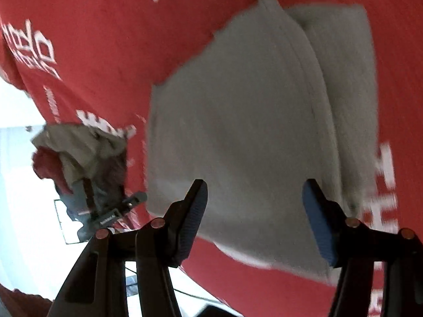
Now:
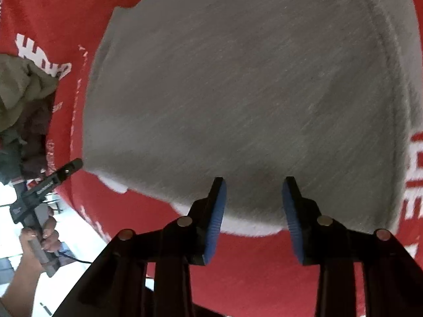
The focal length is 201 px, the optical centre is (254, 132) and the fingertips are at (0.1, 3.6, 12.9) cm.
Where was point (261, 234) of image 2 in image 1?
[265, 268]
